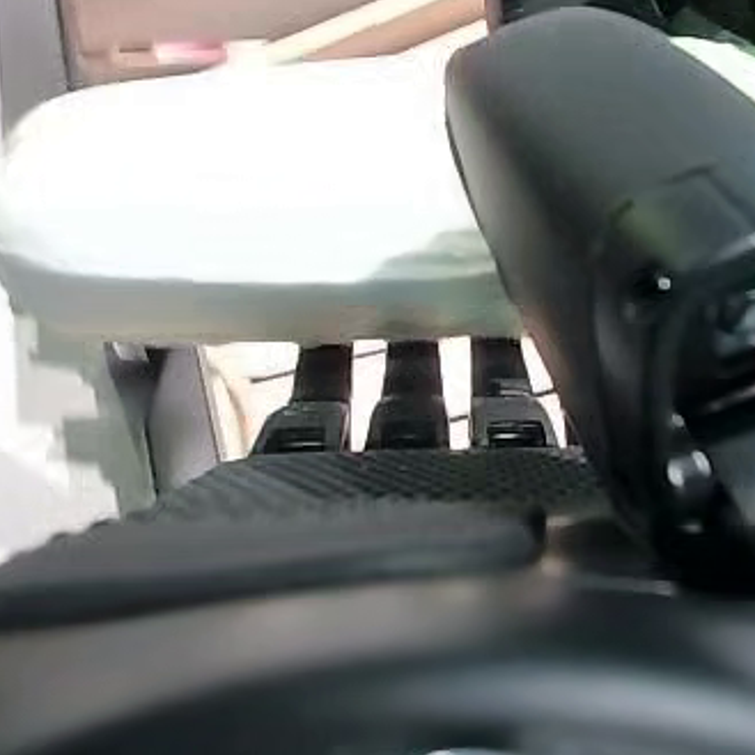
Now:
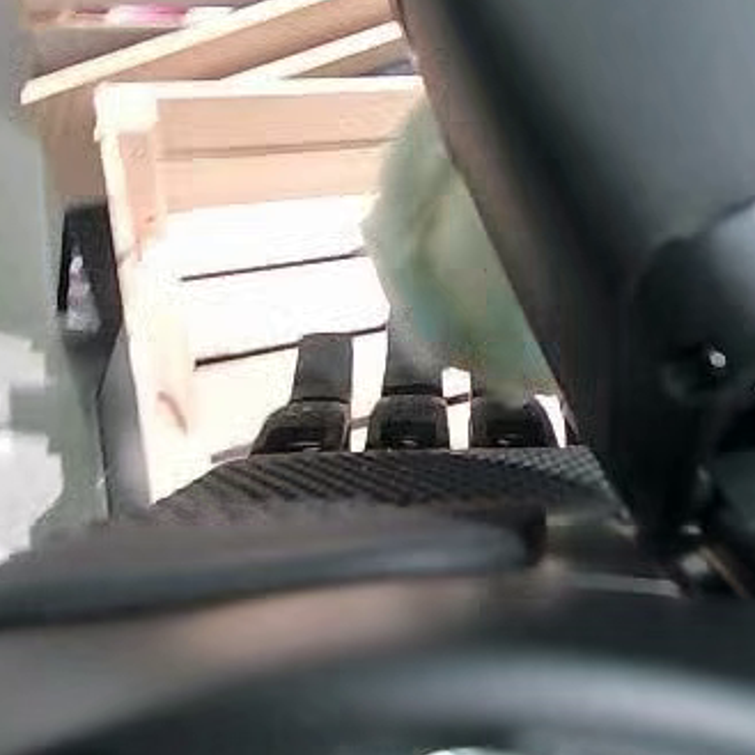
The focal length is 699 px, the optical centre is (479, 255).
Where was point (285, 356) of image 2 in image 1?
hidden
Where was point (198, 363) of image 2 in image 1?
[256, 374]
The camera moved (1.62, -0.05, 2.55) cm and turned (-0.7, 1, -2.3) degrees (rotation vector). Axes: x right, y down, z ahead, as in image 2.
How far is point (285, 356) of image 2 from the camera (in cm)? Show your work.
In image 1: hidden, so can't triangulate
Estimated depth ≈ 45.3 cm
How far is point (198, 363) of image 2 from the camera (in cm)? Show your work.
In image 1: (256, 374)
Lens distortion: small
With the camera's turn undone = (256, 374) rotated by (0.7, -1, 2.3) degrees = (238, 357)
Parallax in x = 238 − 198 = 40 px
Pixels from centre = 238 − 479 = -241 px
Depth = (focal length × move right − pixels from centre × move ahead) ÷ parallax = (699 × 1.62 − (-241) × 2.55) ÷ 40 = (1132.38 − (-614.55)) ÷ 40 = 1746.93 ÷ 40 = 43.7 cm
